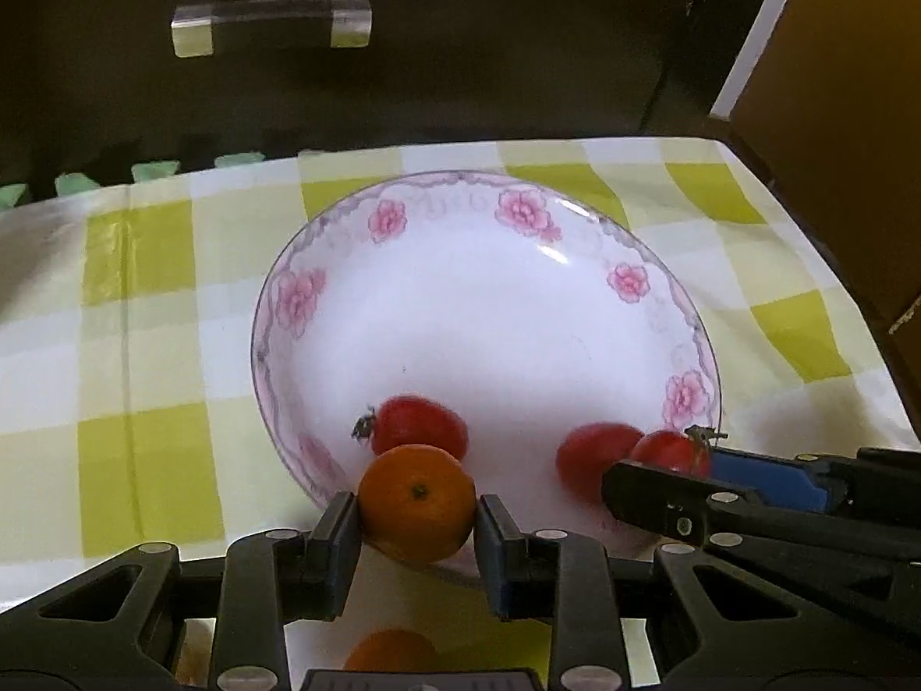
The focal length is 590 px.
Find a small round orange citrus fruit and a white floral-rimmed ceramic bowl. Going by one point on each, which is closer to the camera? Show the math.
Small round orange citrus fruit: pixel (417, 503), depth ≈ 14.3 cm
White floral-rimmed ceramic bowl: pixel (487, 316), depth ≈ 25.0 cm
Comparison: 14.3 < 25.0
Answer: small round orange citrus fruit
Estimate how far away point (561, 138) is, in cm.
33.0
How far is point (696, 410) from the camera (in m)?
0.214
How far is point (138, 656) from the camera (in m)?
0.060
